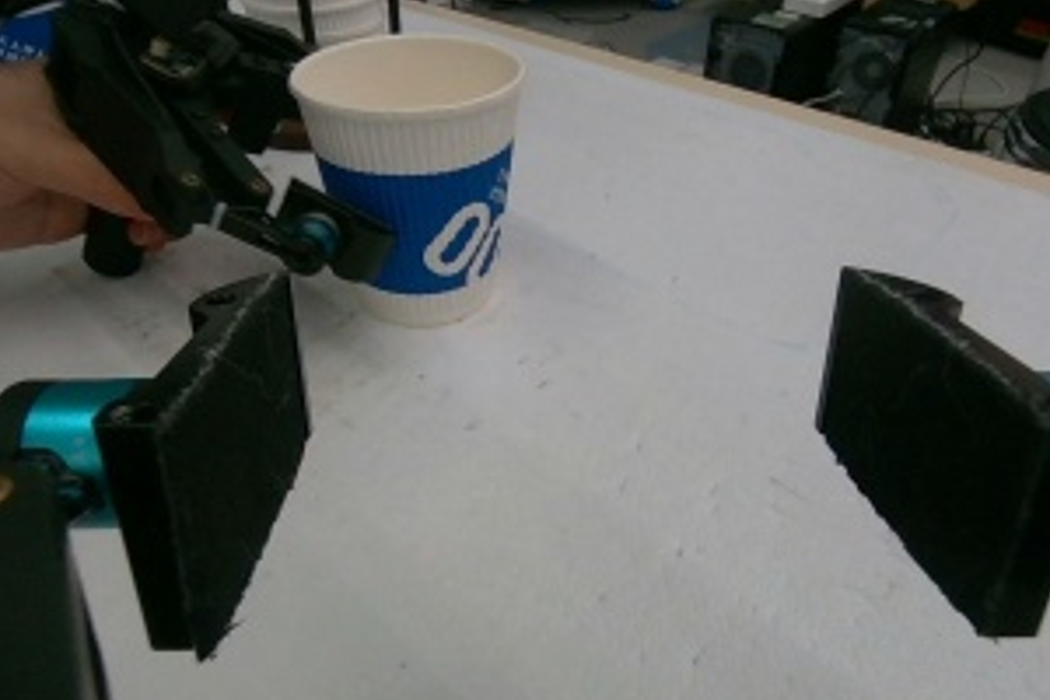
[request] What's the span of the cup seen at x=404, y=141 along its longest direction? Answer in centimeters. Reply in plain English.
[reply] The estimate for the length of the cup seen at x=404, y=141 is 11cm.
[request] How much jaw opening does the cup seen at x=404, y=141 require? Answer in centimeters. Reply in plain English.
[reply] In reality, the cup seen at x=404, y=141 is 6cm wide.
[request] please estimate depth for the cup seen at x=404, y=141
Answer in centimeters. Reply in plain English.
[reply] The cup seen at x=404, y=141 has a depth from the camera of 24cm.
